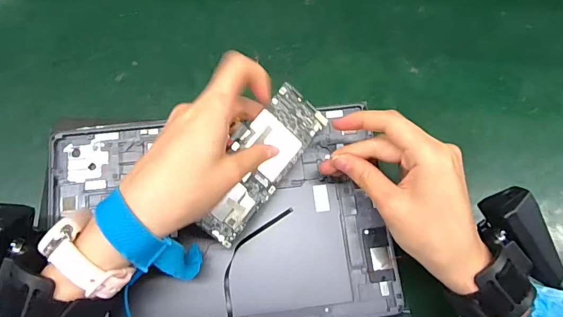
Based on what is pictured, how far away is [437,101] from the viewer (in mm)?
367

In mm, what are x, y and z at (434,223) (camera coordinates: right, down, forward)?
(95, 40, 239)

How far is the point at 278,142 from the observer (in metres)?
0.290

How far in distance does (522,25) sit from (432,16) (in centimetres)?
9.5

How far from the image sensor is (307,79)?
363 mm

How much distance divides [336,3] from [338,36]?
0.035 m

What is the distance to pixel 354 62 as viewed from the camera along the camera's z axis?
1.221ft

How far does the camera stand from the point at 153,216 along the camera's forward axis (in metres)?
0.214

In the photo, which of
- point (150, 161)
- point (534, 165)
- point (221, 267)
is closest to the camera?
point (150, 161)

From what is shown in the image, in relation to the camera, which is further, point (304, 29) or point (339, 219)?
point (304, 29)

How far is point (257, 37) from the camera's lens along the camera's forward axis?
0.371 m

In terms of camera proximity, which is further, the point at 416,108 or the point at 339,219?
the point at 416,108

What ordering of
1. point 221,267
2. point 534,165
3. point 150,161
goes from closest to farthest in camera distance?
point 150,161, point 221,267, point 534,165

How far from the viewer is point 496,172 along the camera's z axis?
34.9 centimetres

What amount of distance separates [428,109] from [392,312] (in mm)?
186

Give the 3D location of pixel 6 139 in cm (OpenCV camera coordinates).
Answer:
(-24.3, -1.7, 34.3)

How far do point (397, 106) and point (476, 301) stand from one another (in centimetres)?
18.4

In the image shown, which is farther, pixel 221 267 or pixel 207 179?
pixel 221 267

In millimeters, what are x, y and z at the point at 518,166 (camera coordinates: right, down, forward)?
(214, 7, 351)

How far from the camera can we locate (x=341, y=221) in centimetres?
30.6

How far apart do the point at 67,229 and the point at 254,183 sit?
0.122m

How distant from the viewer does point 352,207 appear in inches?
12.12

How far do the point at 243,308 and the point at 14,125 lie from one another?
0.856 feet
